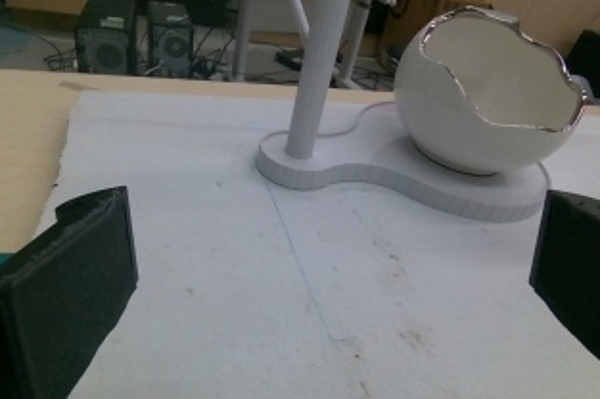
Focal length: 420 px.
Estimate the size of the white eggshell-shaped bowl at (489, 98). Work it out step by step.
Physical size ≈ 12.5 cm
Opposite edges: (419, 32), (543, 156)
Apparent size = sqrt((543 - 419)^2 + (156 - 32)^2) = 175 px
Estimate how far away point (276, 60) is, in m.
2.36
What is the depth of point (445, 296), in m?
0.23
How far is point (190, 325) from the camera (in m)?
0.19
